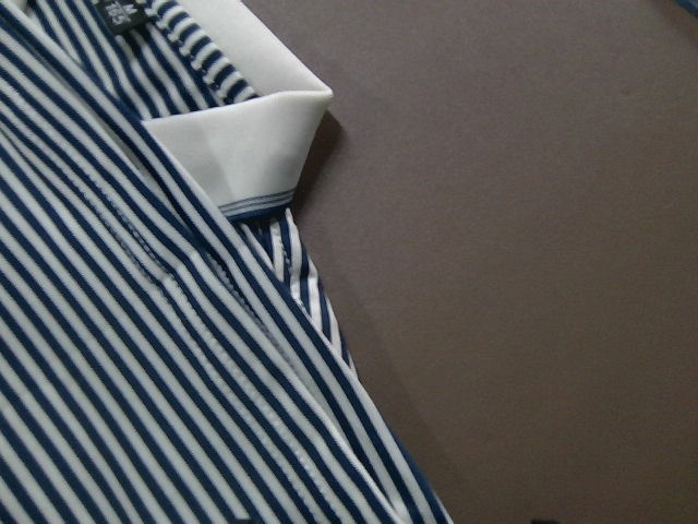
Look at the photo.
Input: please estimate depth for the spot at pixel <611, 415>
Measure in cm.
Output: 15.5 centimeters
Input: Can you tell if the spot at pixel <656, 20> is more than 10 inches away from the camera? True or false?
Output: False
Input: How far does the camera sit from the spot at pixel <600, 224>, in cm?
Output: 16.8 centimeters
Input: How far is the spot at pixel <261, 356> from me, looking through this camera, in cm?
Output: 15.4 centimeters
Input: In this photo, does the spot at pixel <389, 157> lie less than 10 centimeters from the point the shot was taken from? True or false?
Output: False
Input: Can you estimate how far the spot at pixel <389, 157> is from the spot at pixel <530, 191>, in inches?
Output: 1.9 inches
